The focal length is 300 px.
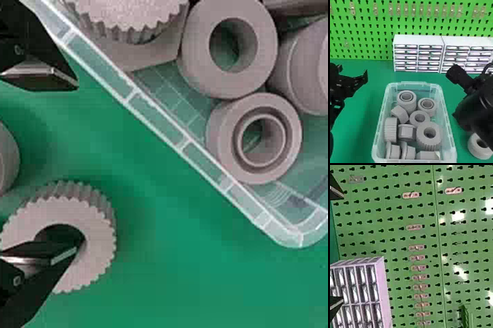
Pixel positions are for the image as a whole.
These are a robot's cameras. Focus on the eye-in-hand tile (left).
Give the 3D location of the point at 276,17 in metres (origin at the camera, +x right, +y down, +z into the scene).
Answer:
(0.122, -0.160, 0.306)

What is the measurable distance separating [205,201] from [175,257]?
0.084 metres

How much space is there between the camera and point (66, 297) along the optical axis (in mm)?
373

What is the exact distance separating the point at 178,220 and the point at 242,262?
0.118 meters

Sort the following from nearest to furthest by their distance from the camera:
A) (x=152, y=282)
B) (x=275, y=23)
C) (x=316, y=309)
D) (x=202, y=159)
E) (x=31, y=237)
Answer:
(x=202, y=159) → (x=31, y=237) → (x=275, y=23) → (x=152, y=282) → (x=316, y=309)

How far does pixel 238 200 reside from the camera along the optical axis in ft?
0.730

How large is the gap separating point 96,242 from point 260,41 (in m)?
0.257

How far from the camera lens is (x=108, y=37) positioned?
253mm

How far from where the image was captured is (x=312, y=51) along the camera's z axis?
9.79 inches

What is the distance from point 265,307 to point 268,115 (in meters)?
0.303

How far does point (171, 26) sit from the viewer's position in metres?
0.264

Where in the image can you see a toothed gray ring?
(101, 228)

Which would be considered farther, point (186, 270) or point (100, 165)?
point (186, 270)

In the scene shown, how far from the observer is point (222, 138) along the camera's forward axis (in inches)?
11.63

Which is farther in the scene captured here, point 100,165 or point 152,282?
point 152,282

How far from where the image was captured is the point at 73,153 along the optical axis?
33.4 cm

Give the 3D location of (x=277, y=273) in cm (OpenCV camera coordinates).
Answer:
(16.9, 16.4, 41.7)

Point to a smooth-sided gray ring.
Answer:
(0, 154)

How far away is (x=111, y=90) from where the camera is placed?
188mm
